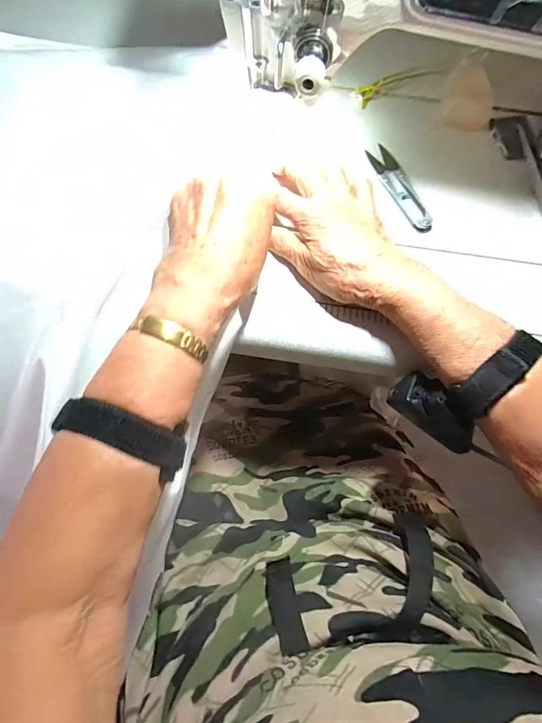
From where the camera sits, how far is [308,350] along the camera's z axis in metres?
0.327

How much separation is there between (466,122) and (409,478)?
366 mm

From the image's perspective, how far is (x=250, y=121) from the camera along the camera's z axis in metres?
0.396

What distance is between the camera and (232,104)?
1.293 feet

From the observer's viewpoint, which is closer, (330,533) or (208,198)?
(208,198)

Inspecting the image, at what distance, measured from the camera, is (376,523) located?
16.96 inches

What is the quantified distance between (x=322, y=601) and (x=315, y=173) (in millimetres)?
345

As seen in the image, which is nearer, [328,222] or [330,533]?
[328,222]

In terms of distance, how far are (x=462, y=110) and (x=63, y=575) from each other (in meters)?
0.470

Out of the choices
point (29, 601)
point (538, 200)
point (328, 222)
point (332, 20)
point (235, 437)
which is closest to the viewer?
point (29, 601)

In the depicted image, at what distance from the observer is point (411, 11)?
0.224m

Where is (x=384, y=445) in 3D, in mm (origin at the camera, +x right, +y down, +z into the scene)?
(145, 106, 512)

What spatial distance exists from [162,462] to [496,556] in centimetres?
67.7

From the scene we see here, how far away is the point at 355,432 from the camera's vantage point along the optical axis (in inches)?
21.16

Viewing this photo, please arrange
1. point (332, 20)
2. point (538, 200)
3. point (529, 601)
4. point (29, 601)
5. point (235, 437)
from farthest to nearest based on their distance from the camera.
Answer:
point (529, 601), point (235, 437), point (538, 200), point (332, 20), point (29, 601)

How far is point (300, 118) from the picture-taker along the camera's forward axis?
1.293 ft

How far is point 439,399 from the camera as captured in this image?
11.34 inches

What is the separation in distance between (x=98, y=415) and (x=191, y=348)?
0.065 metres

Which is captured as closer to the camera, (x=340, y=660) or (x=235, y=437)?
(x=340, y=660)

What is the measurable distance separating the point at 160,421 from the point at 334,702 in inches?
7.06

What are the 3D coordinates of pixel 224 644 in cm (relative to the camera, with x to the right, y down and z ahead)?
(-3.8, 22.8, 32.4)

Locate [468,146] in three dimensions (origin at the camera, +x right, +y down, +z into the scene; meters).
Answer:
(0.190, -0.207, 0.387)

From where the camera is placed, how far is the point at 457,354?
0.270 metres
